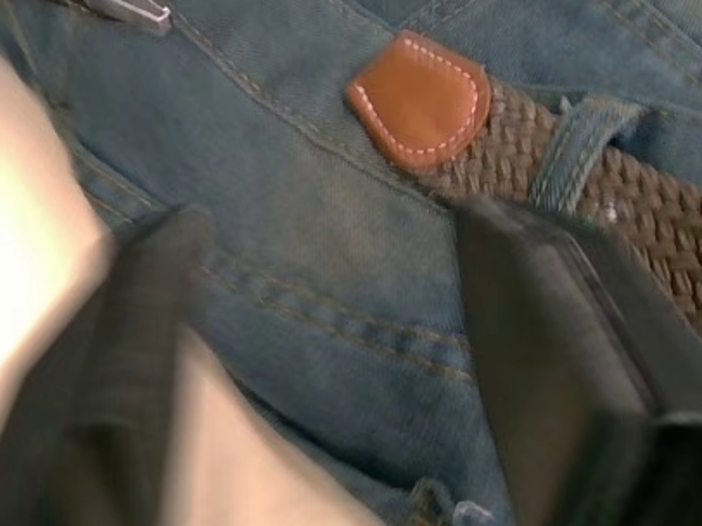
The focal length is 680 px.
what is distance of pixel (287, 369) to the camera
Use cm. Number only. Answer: 15.7
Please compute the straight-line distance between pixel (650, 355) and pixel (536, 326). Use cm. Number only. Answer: 1.1
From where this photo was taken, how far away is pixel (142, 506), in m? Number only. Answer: 0.067
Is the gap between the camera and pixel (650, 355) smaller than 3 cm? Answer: No
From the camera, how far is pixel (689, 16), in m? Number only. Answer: 0.154
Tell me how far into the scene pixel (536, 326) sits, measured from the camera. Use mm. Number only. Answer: 72
